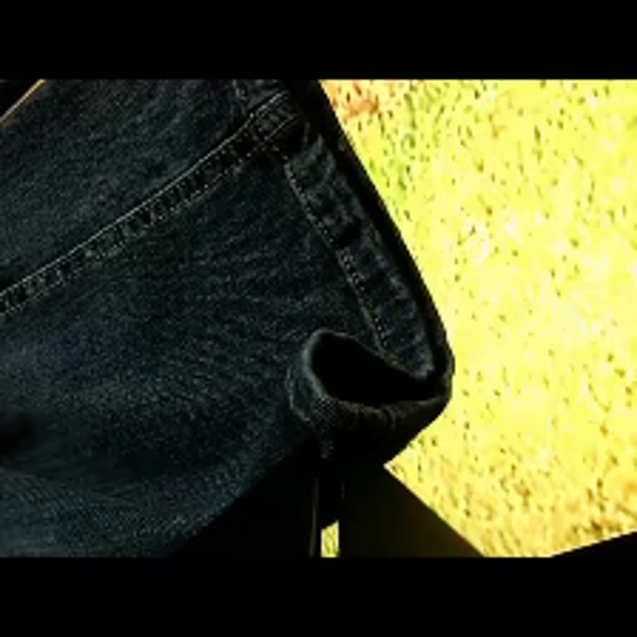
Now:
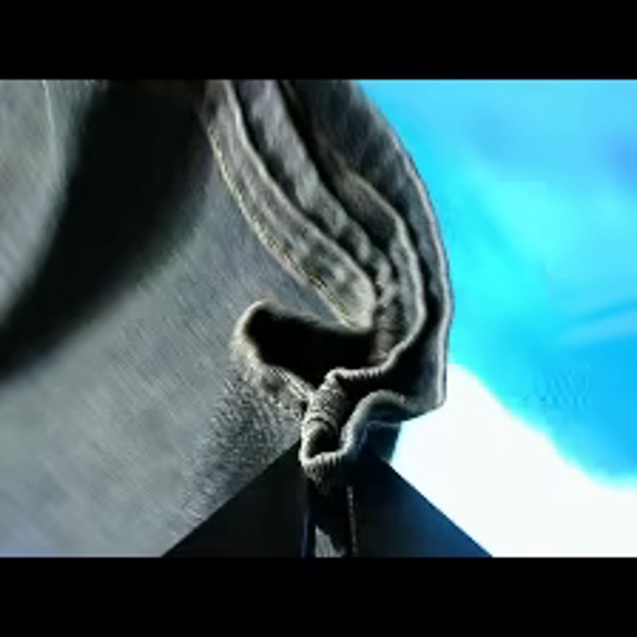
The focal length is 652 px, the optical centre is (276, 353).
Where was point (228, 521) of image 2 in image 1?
on the gripper
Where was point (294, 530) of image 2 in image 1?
on the gripper
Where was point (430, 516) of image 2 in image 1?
on the gripper
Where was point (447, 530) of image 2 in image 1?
on the gripper
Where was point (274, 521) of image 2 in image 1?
on the gripper
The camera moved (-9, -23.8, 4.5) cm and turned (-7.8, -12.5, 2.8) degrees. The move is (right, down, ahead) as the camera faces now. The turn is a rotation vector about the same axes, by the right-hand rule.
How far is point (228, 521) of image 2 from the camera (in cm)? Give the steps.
Same point in image 1: it moves with the camera, so can't triangulate
Depth ≈ 11.5 cm
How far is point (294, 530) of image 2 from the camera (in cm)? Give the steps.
Same point in image 1: it moves with the camera, so can't triangulate
Depth ≈ 11.4 cm
